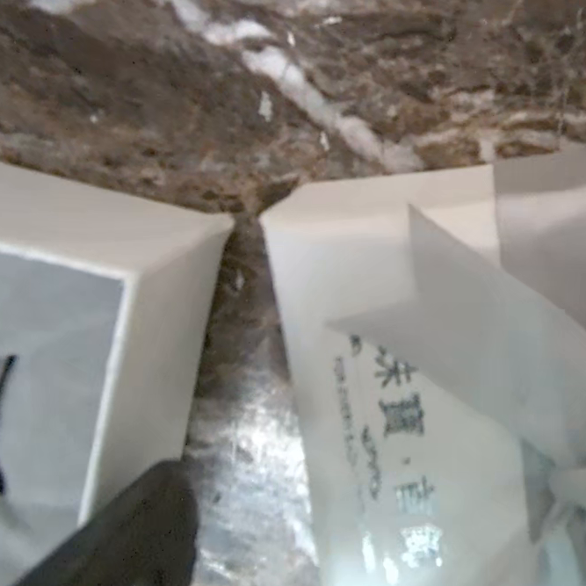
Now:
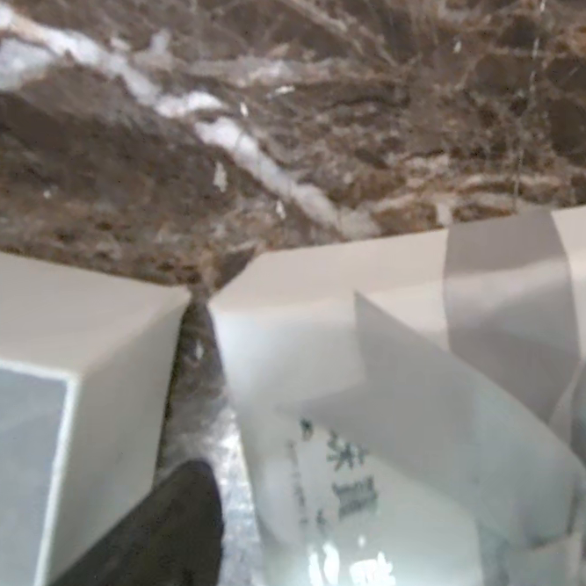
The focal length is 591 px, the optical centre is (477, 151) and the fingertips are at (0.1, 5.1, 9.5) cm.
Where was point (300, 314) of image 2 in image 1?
[353, 229]
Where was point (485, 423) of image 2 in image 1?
[535, 339]
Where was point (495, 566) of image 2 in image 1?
[540, 485]
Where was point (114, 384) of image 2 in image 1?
[163, 300]
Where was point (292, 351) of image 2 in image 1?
[343, 266]
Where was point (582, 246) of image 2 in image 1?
out of view
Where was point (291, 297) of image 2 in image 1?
[344, 212]
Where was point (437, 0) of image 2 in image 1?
out of view
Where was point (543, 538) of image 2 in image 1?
out of view
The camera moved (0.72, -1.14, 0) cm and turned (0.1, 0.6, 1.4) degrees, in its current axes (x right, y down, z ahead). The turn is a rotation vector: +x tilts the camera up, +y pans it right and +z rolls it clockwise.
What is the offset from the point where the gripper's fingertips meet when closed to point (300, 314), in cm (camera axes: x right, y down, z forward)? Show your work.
Match in image 1: (353, 229)
Lens distortion: small
Without the rotation = (353, 229) rotated by (-0.1, -0.6, -1.4) degrees = (348, 233)
Shift in y = 233 − 314 = -81 px
Pixels from centre = 233 − 151 = 82 px
Depth = (focal length × move down − pixels from centre × move ahead) / shift = (591 × (-1.14) − 82 × 0) / (-81) = (-673.74 − 0) / (-81) = -673.74 / (-81) = 8.3 cm
Right of the camera ≈ -2.5 cm
Down from the camera ≈ 2.1 cm
From the fingertips = (right, down, depth) − fingertips = (-2.5, 2.1, 8.3) − (0.1, 5.1, 9.5) = (-2.6, -3.0, -1.2) cm
Would closing now pinch that exact spot? no
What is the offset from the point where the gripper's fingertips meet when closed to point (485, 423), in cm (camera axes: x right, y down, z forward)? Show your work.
Match in image 1: (535, 339)
Lens distortion: small
Without the rotation = (535, 339) rotated by (-0.1, -0.6, -1.4) degrees = (533, 339)
Shift in y = 339 − 423 = -84 px
Pixels from centre = 339 − 151 = 188 px
Depth = (focal length × move down − pixels from centre × move ahead) / shift = (591 × (-1.14) − 188 × 0) / (-84) = (-673.74 − 0) / (-84) = -673.74 / (-84) = 8.0 cm
Right of the camera ≈ 0.1 cm
Down from the camera ≈ 3.4 cm
From the fingertips = (right, down, depth) − fingertips = (0.1, 3.4, 8.0) − (0.1, 5.1, 9.5) = (0.0, -1.7, -1.5) cm
Would closing now pinch that exact spot? no
